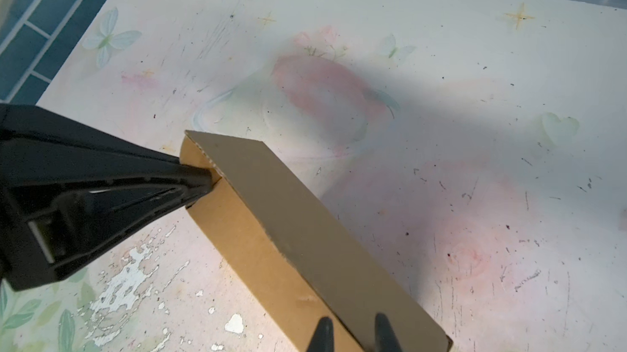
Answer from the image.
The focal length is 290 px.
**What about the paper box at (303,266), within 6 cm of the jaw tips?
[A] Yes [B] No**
A

